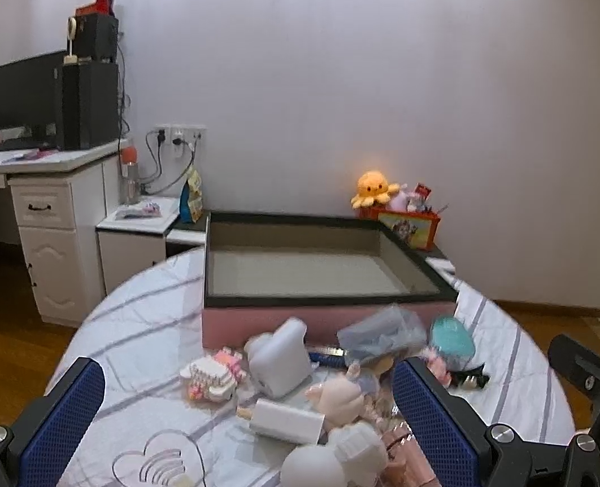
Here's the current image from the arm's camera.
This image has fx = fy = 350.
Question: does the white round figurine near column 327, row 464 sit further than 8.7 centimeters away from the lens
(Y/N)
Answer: Y

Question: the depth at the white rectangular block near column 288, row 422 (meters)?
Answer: approx. 0.219 meters

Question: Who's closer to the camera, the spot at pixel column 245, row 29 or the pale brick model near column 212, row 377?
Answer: the pale brick model near column 212, row 377

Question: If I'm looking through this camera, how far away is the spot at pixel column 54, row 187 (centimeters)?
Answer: approx. 98.5 centimeters

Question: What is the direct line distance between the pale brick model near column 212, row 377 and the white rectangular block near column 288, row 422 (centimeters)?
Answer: approx. 7.4 centimeters

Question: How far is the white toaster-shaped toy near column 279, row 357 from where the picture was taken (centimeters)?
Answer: approx. 26.9 centimeters

